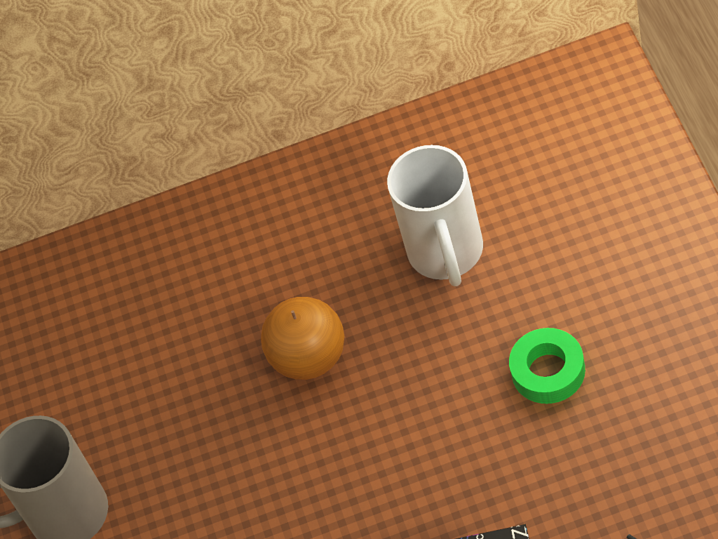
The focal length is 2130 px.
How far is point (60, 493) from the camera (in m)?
1.678
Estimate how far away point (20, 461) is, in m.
1.731
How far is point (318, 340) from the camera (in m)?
1.746
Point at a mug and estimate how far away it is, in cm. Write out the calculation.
Location: (440, 228)
Endpoints: (419, 146), (454, 286)
Span in the image = sqrt((454 - 419)**2 + (286 - 146)**2) = 144 px
Physical span ~ 12.0 cm
Distance from the camera = focal length * physical span / span in the image = 2130 * 12.0 / 144 = 177.5 cm
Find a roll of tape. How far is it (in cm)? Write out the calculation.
Location: (554, 383)
Endpoints: (539, 328), (554, 402)
Span in the image = sqrt((554 - 539)**2 + (402 - 328)**2) = 76 px
Physical span ~ 6.4 cm
Distance from the camera = focal length * physical span / span in the image = 2130 * 6.4 / 76 = 179.4 cm
